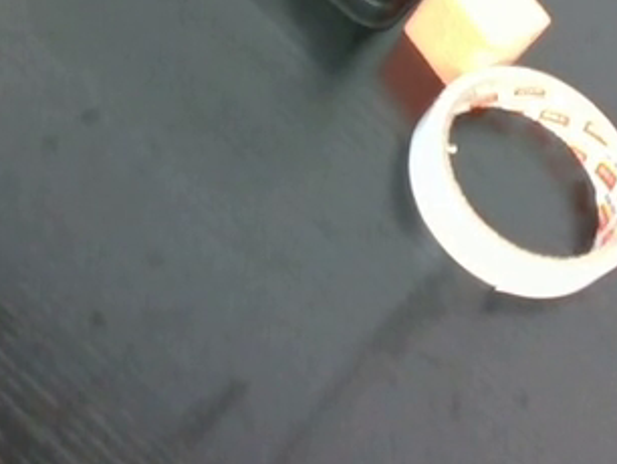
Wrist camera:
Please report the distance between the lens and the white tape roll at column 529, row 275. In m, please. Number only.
0.471
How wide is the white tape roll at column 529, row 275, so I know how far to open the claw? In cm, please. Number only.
9.4
